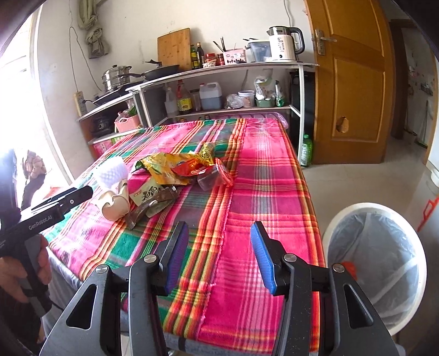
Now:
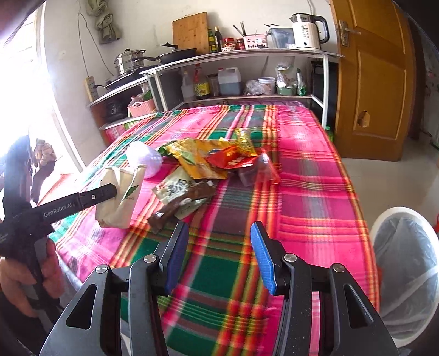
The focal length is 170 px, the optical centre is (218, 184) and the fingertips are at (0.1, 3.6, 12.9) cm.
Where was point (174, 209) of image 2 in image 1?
[144, 209]
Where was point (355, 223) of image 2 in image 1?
[301, 217]
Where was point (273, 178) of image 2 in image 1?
[225, 183]
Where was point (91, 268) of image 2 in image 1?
[80, 258]
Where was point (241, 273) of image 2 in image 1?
[192, 256]
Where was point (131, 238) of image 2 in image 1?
[111, 234]
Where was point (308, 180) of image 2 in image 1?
[260, 183]
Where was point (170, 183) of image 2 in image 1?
[145, 190]
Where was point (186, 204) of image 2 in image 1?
[154, 205]
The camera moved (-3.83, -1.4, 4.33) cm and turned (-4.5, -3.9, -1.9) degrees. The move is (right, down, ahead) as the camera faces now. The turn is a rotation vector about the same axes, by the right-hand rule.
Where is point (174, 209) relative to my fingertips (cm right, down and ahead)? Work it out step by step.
In image 1: (144, 209)
Lens distortion: too large to triangulate
Depth by eye ≈ 18.5 cm
Right of the camera = (x - centre x) * depth / focal length = (174 - 218) * 18.5 / 170 = -4.8 cm
Down from the camera = (y - centre y) * depth / focal length = (209 - 184) * 18.5 / 170 = 2.7 cm
From the fingertips = (right, down, depth) - fingertips = (-4.8, 2.7, 18.5) - (0.1, 3.6, 12.9) = (-4.9, -0.9, 5.6) cm
Between the fingers? no
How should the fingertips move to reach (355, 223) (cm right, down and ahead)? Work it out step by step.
In image 1: (301, 217)
Lens distortion: too large to triangulate
Depth by eye ≈ 13.9 cm
Right of the camera ≈ 15.2 cm
Down from the camera ≈ 4.3 cm
From the fingertips = (right, down, depth) - fingertips = (15.2, 4.3, 13.9) - (0.1, 3.6, 12.9) = (15.1, 0.7, 1.0) cm
Between the fingers? no
